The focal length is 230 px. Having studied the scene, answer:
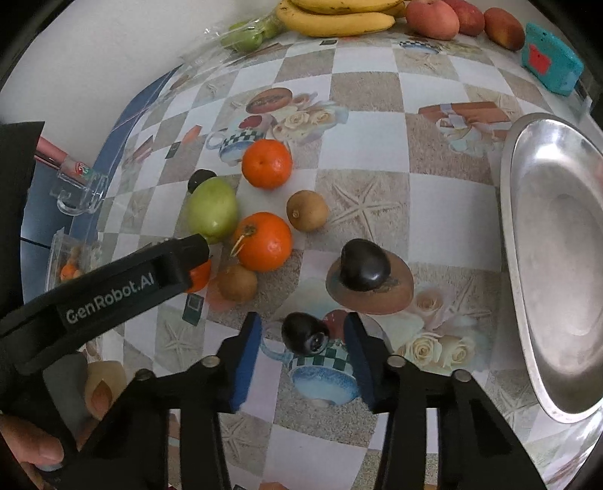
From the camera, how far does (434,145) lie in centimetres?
13.7

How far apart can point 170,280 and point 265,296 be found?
3.28 inches

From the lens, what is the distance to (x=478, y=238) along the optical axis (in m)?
0.116

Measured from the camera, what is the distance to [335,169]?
159 millimetres

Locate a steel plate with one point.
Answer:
[557, 264]

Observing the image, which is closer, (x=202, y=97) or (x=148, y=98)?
(x=202, y=97)

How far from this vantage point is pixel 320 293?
0.143 metres

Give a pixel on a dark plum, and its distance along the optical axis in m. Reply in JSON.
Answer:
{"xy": [303, 335], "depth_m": 0.116}

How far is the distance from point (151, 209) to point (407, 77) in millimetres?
310

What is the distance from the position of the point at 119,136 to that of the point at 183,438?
2.026 ft

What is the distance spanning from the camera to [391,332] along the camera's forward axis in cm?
12.4

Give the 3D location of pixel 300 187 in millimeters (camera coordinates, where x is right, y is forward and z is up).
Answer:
(0, 165, 52)

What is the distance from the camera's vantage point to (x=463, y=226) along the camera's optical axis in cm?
12.1

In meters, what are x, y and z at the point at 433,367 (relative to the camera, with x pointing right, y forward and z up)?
(0.079, 0.110, -0.064)

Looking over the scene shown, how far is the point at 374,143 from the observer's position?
0.153m

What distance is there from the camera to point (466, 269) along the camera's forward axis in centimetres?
11.6

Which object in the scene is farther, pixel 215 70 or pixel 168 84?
pixel 168 84

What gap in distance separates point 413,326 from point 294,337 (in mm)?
69

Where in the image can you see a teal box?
[550,56]

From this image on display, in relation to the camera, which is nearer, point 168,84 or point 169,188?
point 169,188
